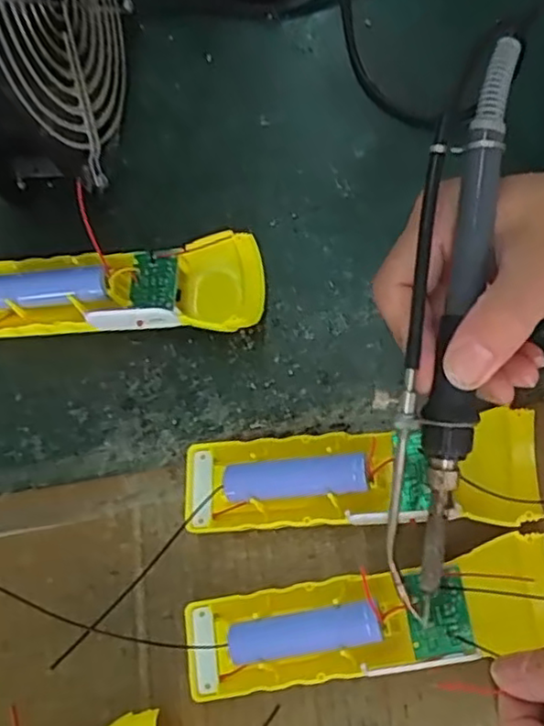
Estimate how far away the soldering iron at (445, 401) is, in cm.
24.4
